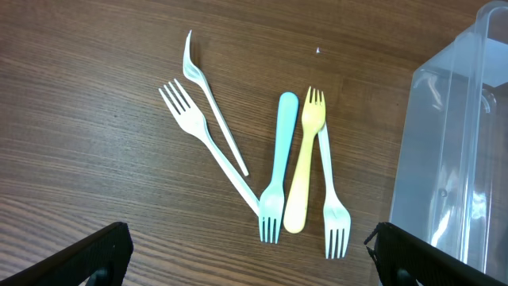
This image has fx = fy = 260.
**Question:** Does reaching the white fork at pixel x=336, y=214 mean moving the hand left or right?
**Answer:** Right.

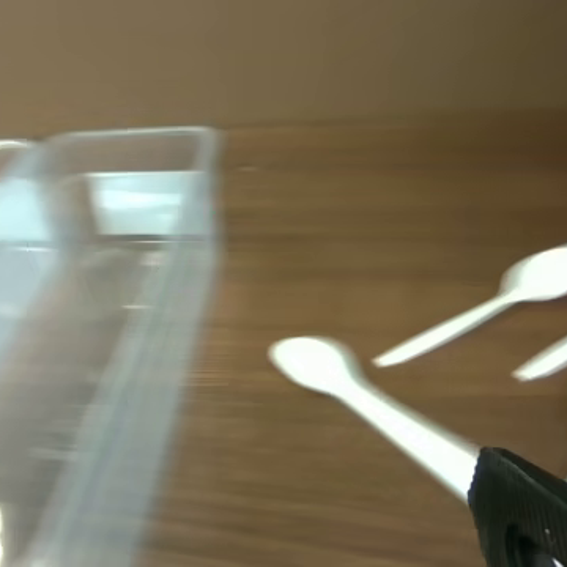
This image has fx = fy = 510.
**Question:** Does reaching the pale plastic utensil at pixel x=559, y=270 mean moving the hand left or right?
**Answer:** Right.

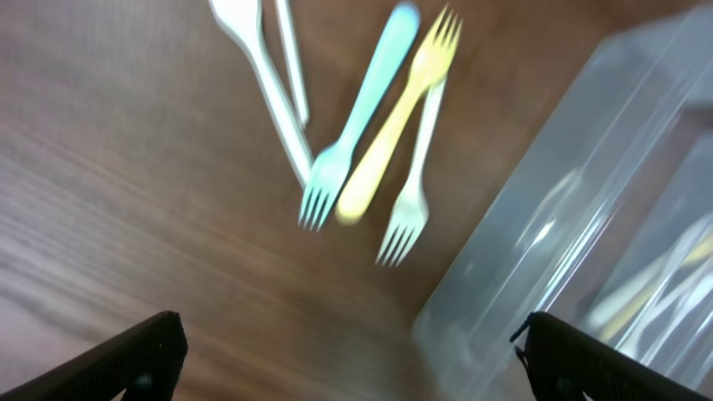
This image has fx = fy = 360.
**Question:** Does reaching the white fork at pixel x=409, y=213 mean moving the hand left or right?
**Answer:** Right.

